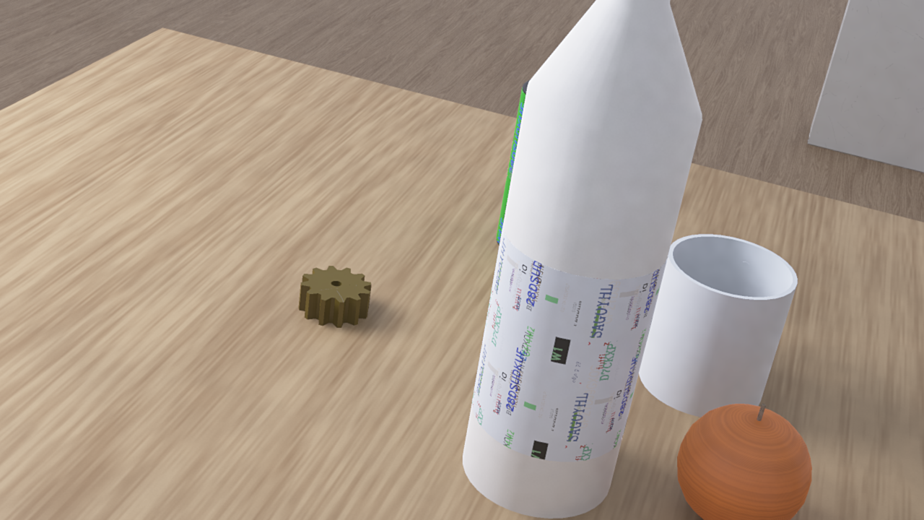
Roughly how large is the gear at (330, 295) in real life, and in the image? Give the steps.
Real size ≈ 4.7 cm
Opposite edges: (300, 292), (369, 300)
Apparent size = √((369 - 300)² + (300 - 292)²) = 69 px
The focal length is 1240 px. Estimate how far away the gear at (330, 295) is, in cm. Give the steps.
Depth = focal length · real size / apparent size = 1240 · 4.7 / 69 = 84.5 cm
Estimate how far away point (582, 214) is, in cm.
60.3
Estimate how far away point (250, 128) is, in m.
1.094
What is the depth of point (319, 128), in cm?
111.6
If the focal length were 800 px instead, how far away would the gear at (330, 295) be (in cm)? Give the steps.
Depth = focal length · real size / apparent size = 800 · 4.7 / 69 = 54.5 cm
